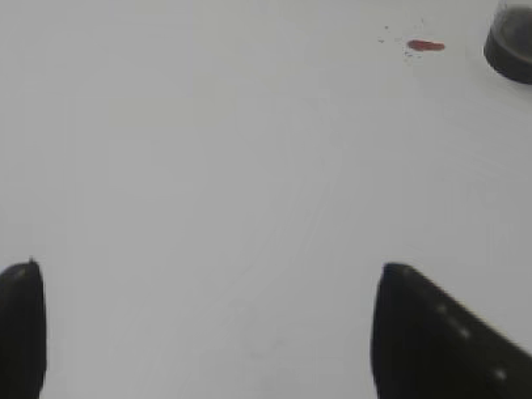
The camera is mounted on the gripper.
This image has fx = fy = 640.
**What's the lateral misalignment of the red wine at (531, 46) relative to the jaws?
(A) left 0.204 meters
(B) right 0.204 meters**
B

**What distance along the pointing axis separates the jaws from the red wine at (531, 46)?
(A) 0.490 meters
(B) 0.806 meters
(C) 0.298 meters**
C

